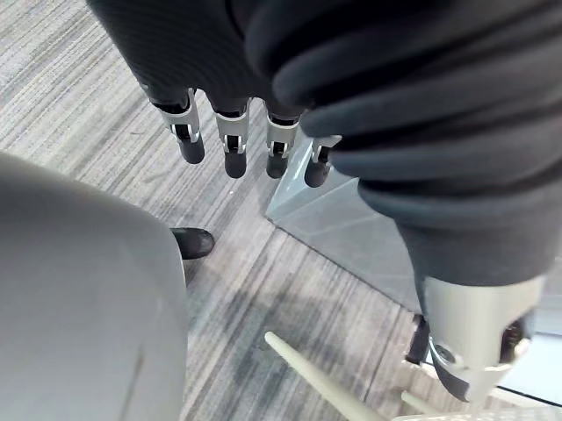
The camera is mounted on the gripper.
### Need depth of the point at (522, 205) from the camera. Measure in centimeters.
about 7.2 cm

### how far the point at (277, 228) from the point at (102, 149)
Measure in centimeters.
about 42.2 cm

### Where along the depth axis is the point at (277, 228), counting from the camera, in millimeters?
about 664 mm

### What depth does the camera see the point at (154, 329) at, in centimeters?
about 14.2 cm

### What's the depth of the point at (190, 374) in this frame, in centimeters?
about 54.8 cm

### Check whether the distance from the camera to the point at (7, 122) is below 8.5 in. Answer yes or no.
no

